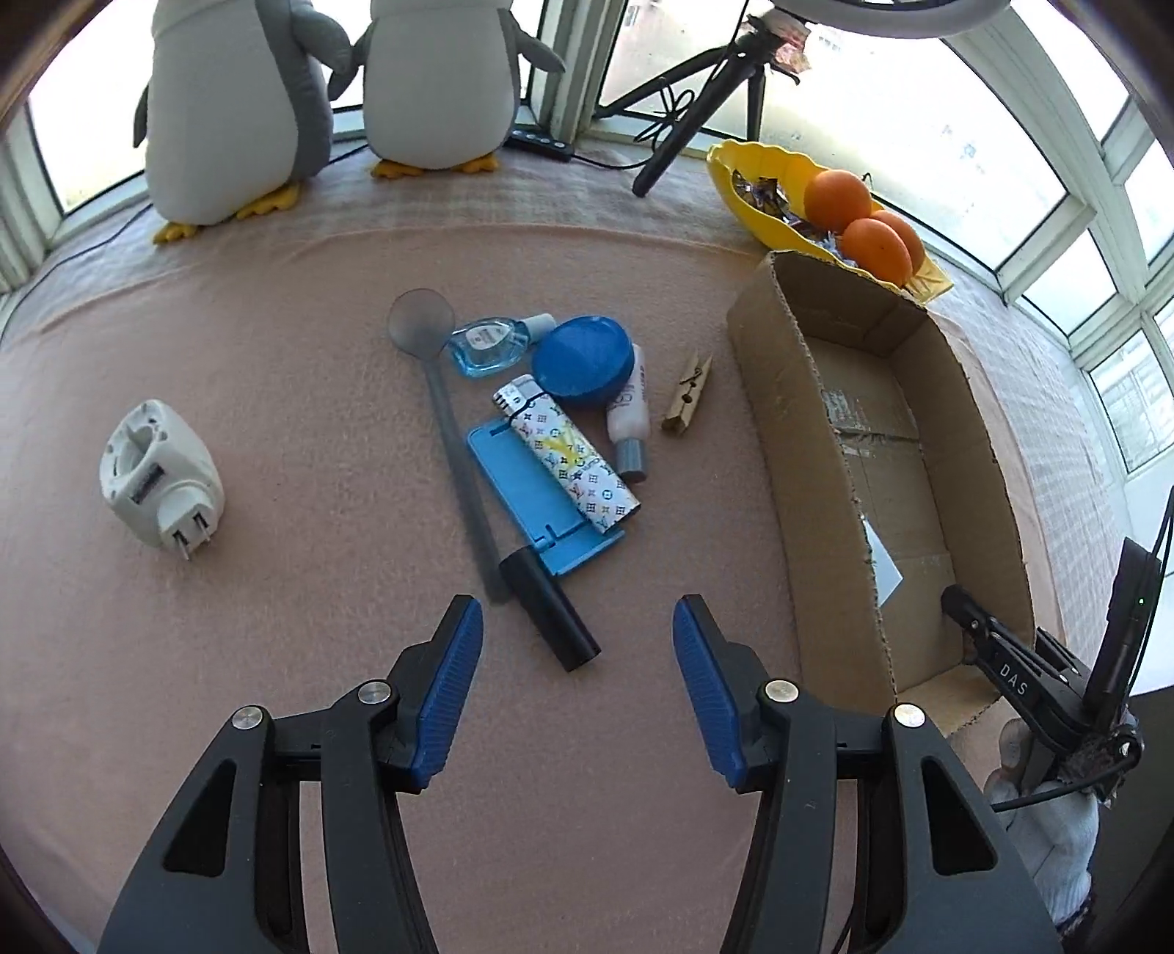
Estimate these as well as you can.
Were the box seen at (x=862, y=402) exchanged with an item placed at the very middle of the picture, in which direction, left or right, would the box seen at (x=862, y=402) be carried?
Answer: left
Where, right or left, would the box seen at (x=862, y=402) be in a left-right mirrored copy of the picture?
Answer: left
